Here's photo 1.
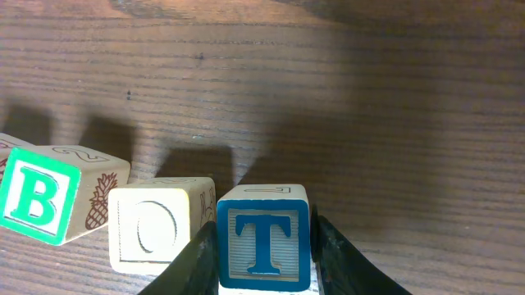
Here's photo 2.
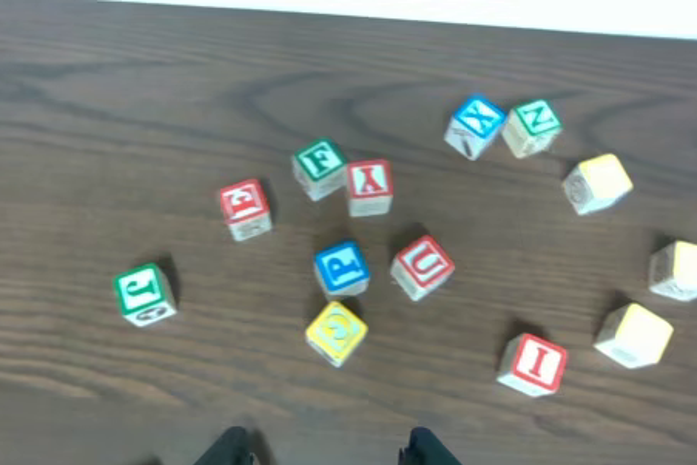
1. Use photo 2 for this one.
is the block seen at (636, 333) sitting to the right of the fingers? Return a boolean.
true
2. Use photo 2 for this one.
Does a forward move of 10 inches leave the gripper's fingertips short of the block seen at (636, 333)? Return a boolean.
false
